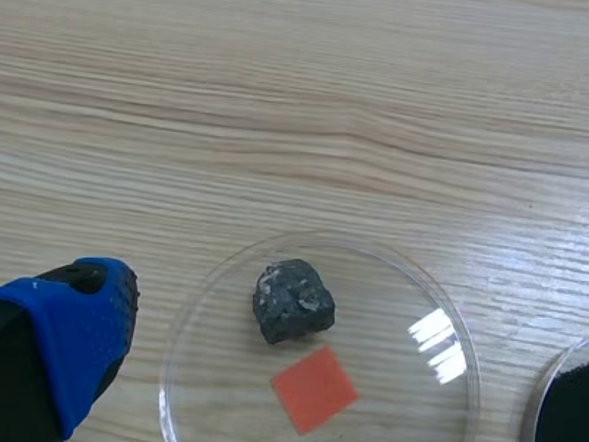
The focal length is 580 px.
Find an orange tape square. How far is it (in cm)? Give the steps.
Position in the image: (312, 391)
Edge pixels: (284, 409), (344, 370)
Size in pixels = √((344 − 284)² + (409 − 370)²) = 72 px
Actual size ≈ 2.1 cm
Distance = focal length × actual size ÷ size in pixels = 580 × 2.1 ÷ 72 = 16.9 cm
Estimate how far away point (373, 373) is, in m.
0.172
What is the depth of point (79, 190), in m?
0.193
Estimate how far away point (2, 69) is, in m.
0.209
